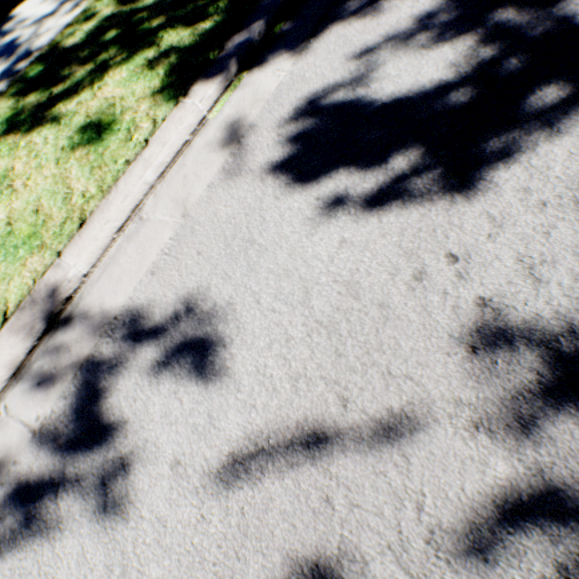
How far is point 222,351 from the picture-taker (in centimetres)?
202

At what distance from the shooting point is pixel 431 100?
242cm

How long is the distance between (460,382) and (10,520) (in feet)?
6.78

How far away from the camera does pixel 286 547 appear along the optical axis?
160 centimetres

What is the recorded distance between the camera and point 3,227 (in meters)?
2.65

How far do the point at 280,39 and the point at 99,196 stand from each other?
173cm

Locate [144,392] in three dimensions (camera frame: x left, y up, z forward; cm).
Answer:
(70, -50, 201)

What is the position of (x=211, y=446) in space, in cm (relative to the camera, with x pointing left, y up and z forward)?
(34, -67, 183)

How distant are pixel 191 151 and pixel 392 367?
73.4 inches

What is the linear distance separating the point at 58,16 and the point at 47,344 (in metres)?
3.51

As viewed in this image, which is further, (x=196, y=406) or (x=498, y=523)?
(x=196, y=406)

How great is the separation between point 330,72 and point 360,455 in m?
2.29

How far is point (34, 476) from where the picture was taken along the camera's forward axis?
1946mm

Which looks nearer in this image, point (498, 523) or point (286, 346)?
point (498, 523)

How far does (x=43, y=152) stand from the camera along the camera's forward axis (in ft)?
9.60

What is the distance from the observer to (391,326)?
6.19ft

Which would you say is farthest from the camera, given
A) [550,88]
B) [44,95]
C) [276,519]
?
[44,95]

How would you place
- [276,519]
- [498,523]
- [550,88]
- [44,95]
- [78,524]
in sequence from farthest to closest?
[44,95], [550,88], [78,524], [276,519], [498,523]

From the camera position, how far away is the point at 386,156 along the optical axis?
2317 millimetres

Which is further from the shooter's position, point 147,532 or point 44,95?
point 44,95

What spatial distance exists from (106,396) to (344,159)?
177 cm

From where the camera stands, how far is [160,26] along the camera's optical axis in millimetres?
3321

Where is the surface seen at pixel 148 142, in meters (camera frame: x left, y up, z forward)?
(0.92, 0.96, 2.69)
